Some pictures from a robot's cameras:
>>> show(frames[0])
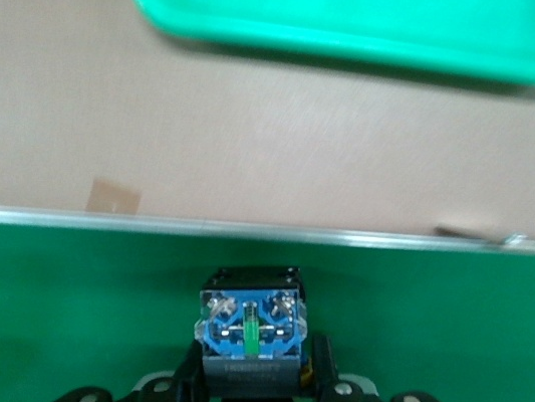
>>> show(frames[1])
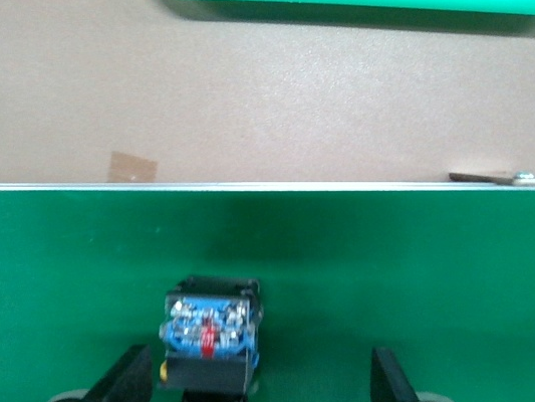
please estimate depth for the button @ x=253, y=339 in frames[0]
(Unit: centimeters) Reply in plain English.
That's 12.7 centimeters.
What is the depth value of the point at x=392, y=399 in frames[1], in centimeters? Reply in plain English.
Maybe 11.3 centimeters.
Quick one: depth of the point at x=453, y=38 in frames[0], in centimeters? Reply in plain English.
The point at x=453, y=38 in frames[0] sits about 21.3 centimeters away.
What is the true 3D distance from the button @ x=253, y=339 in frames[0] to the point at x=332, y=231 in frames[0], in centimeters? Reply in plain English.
Roughly 11.1 centimeters.
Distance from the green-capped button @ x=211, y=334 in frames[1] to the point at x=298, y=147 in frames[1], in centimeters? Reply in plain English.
Straight line: 12.5 centimeters.
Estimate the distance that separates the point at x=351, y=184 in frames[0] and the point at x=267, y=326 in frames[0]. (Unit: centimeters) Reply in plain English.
Close to 11.9 centimeters.
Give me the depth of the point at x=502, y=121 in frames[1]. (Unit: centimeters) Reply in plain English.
Close to 21.3 centimeters.
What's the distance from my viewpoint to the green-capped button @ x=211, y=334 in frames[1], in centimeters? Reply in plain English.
That's 14.1 centimeters.
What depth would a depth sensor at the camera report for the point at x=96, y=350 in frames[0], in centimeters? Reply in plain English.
16.6 centimeters.
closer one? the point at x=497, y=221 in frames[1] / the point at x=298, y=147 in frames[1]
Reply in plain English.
The point at x=497, y=221 in frames[1] is the nearer one.
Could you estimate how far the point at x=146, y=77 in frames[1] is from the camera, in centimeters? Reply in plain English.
Depth: 23.4 centimeters.
